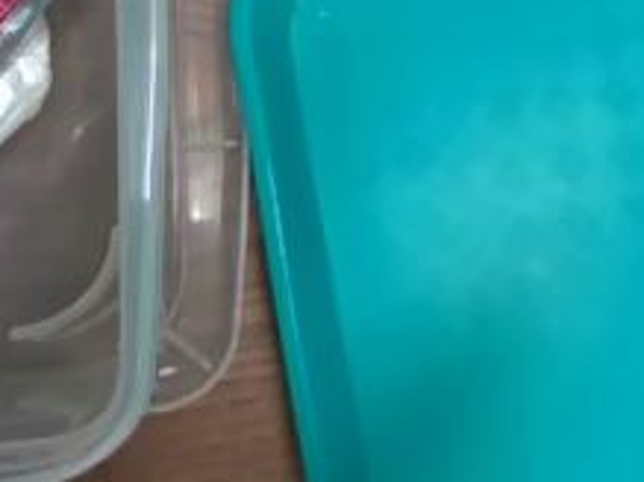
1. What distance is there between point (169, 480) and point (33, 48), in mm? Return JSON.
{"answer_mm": 117}
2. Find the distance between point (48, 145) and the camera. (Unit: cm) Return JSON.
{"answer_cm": 27.5}
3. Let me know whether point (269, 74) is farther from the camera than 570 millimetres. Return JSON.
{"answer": false}
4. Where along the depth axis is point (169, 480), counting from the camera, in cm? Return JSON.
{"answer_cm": 27.7}
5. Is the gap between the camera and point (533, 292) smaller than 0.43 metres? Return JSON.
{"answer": true}
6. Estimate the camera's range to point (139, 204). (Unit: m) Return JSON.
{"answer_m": 0.174}
